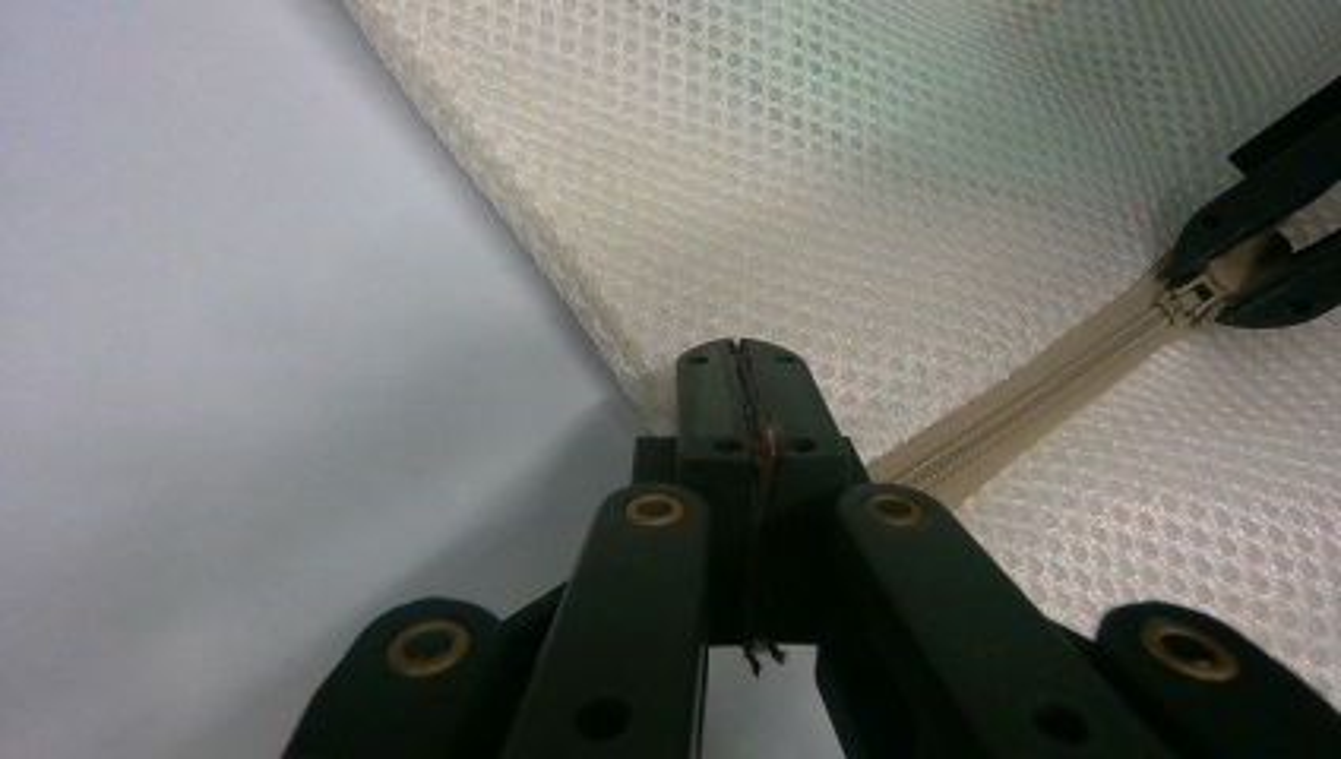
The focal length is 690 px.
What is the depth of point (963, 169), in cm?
14.6
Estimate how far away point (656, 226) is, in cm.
12.6
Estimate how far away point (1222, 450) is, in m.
0.130
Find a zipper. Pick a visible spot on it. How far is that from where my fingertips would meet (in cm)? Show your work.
Where the fingertips would meet: at (729, 425), depth: about 11.4 cm
Zipper: at (956, 453), depth: about 10.5 cm
Forward = object depth - fingertip depth = 10.5 - 11.4 = -0.9 cm
Right of the fingertips: about 3.4 cm
Down from the fingertips: about 0.4 cm
Total distance = sqrt(forward^2 + right^2 + down^2) = sqrt((-0.9)^2 + 3.4^2 + 0.4^2) = 3.5 cm
